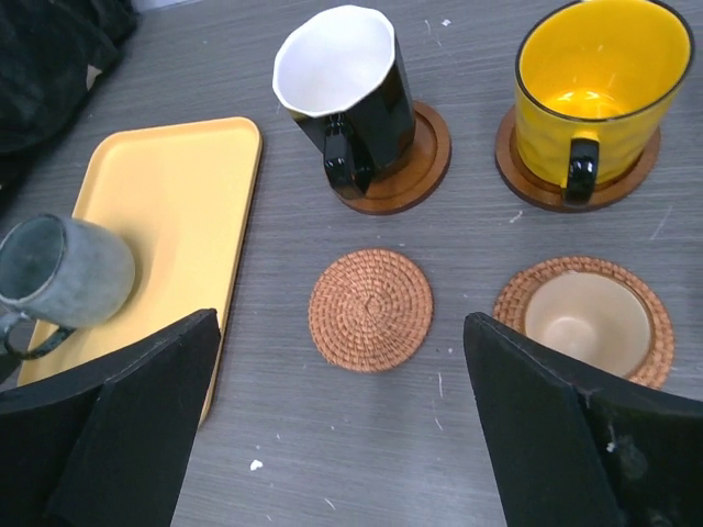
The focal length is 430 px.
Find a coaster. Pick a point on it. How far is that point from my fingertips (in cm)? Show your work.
Where the fingertips would meet: at (339, 320), depth ≈ 14.9 cm
Coaster: at (369, 312), depth ≈ 33.2 cm
Forward = object depth − fingertip depth = 33.2 − 14.9 = 18.3 cm
Right of the fingertips ≈ 2.1 cm
Down from the fingertips ≈ 1.6 cm
Straight-line distance = √(forward² + right² + down²) = √(18.3² + 2.1² + 1.6²) = 18.5 cm
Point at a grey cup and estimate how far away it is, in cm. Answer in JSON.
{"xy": [67, 269], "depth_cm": 34.4}
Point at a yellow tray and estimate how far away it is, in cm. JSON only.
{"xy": [169, 187], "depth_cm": 44.7}
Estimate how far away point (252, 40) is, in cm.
48.0
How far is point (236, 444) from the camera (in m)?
0.34
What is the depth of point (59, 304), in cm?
34.7
